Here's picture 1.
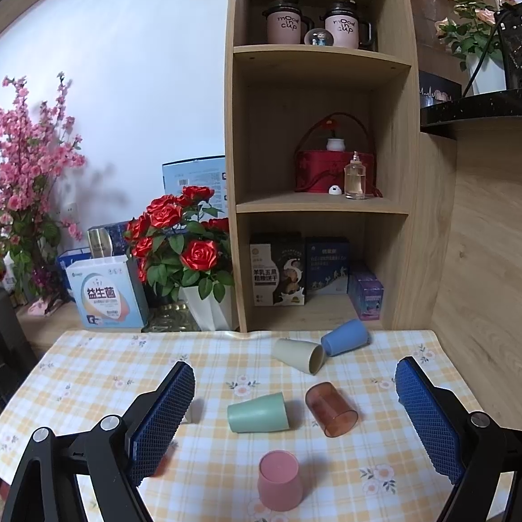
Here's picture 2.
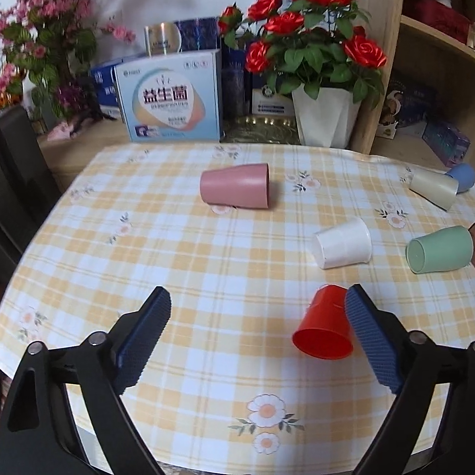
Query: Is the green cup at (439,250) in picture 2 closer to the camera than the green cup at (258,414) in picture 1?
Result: yes
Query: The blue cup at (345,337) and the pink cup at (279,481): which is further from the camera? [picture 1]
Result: the blue cup
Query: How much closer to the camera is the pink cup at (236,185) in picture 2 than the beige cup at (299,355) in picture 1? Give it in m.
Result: 0.232 m
